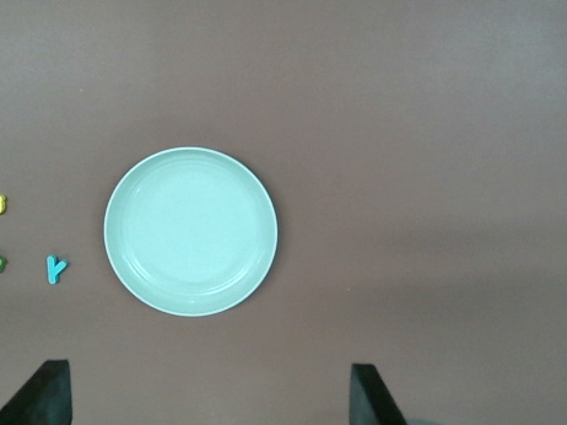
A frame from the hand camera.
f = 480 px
How far laterally do the gripper fingers have to travel to be aligned with the green plate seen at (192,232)?
Left 0.050 m.
How far does the TCP still need to travel forward to reach the level of the green plate?
0.402 m.
